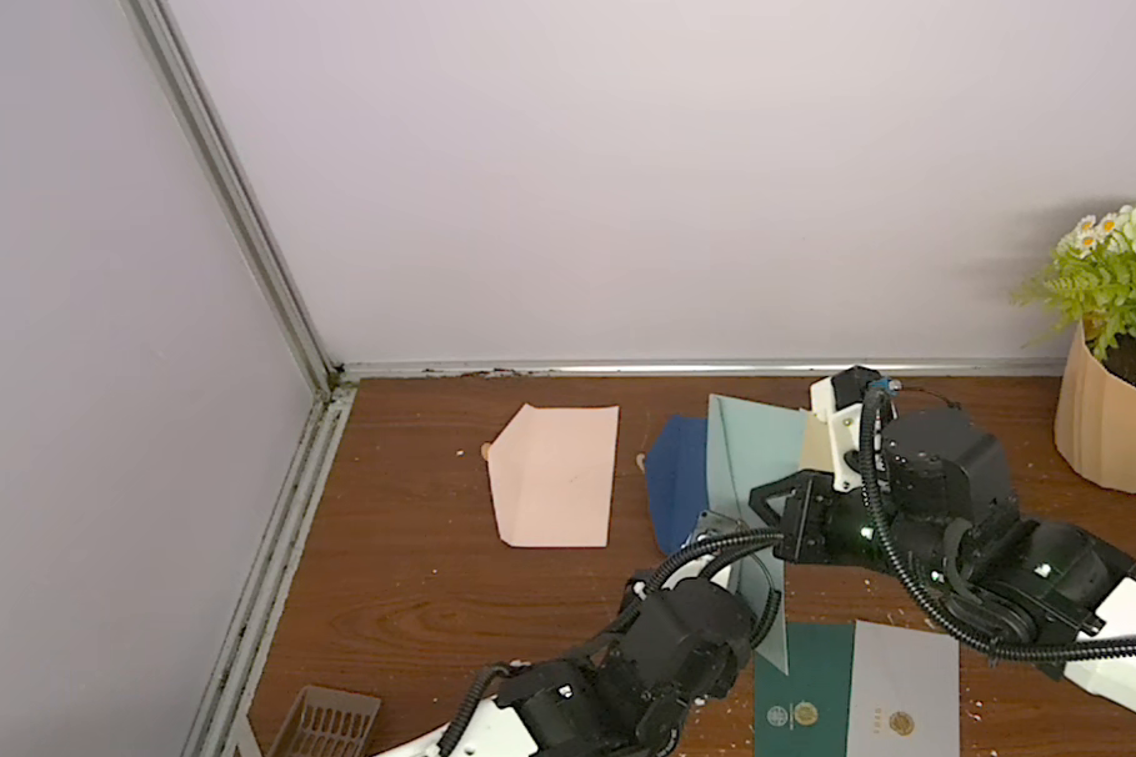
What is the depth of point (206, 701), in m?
0.995
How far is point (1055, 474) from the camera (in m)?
1.128
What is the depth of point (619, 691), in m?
0.591
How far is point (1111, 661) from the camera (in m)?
0.496
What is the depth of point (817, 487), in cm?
63.2
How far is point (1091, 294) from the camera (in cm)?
90.2
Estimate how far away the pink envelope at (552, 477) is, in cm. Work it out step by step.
Edges: (490, 477), (615, 477)
Physical span ≈ 15.4 cm
Apparent span = 615 - 490 = 125 px
Focal length ≈ 910 px
Distance = focal length * physical span / apparent span = 910 * 15.4 / 125 = 112.1 cm
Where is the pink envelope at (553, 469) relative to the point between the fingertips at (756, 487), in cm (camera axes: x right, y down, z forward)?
-23.0, -0.7, 39.5
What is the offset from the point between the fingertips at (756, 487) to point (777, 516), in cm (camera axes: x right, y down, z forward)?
1.4, 2.1, -3.5
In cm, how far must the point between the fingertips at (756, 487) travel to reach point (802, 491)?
10.2
